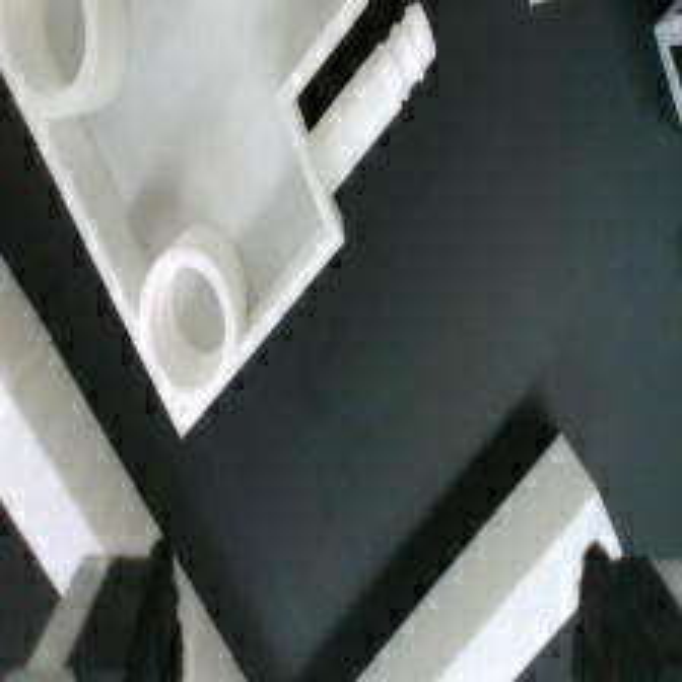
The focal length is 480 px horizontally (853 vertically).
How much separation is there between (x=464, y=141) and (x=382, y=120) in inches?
1.56

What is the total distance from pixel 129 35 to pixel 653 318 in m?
0.215

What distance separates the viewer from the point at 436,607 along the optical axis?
0.685 feet

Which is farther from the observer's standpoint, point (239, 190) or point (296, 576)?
point (296, 576)

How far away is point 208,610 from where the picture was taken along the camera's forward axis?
0.704 feet

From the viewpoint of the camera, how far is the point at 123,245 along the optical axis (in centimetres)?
17.3

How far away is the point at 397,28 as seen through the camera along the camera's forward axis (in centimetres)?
16.4

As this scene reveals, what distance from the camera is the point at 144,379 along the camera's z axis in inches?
7.74

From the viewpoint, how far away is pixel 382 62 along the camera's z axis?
16.3cm

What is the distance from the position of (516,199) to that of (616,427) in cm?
7.5

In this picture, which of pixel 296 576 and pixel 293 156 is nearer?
pixel 293 156

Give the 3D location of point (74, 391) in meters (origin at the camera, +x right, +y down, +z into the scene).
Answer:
(-0.109, 0.013, 0.194)

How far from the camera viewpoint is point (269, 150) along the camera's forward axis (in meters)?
0.181

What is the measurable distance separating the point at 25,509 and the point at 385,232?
5.71 inches

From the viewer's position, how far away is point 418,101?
0.603ft

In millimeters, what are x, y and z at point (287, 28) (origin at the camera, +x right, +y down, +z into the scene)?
(-21, -62, 174)

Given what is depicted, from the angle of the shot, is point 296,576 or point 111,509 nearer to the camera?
point 111,509

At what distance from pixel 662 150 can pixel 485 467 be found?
10.0 cm

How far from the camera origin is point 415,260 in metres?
0.194

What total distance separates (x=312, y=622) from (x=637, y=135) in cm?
17.7

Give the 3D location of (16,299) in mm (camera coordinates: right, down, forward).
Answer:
(-125, -8, 184)
